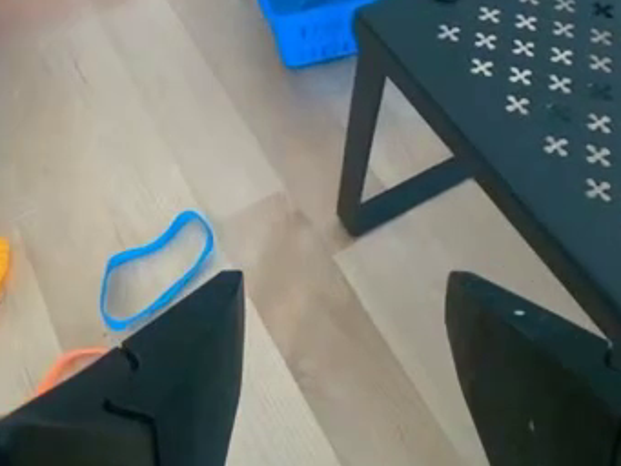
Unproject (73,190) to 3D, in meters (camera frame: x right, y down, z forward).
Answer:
(-0.134, -0.024, 0.330)

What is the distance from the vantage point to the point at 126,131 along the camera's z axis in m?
0.348

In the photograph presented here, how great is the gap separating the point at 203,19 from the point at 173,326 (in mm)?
351

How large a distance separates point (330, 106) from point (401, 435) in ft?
0.623

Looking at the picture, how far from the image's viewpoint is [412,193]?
1.074 ft

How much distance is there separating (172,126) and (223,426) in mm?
285

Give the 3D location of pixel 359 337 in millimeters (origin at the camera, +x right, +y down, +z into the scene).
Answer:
(24, 51, 293)

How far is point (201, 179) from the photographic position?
1.095 feet

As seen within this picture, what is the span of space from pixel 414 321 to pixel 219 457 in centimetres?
21.8

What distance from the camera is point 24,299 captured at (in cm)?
30.2

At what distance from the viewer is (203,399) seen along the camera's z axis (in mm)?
76

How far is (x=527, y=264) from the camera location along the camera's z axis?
0.310 meters

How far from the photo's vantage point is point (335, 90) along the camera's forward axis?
1.187 ft

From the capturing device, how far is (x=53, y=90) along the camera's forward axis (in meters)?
0.362

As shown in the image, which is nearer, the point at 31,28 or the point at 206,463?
the point at 206,463

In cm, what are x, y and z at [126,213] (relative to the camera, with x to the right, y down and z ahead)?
(-10.2, -1.1, 32.4)

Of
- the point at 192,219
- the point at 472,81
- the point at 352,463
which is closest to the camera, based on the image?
the point at 472,81

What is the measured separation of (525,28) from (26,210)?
273 millimetres

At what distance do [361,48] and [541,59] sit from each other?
56 millimetres

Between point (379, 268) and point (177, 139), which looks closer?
point (379, 268)

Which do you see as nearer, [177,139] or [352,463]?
[352,463]

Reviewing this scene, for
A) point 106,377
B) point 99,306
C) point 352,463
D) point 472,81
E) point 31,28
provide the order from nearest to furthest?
point 106,377 < point 472,81 < point 352,463 < point 99,306 < point 31,28

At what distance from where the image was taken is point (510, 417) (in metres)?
0.085
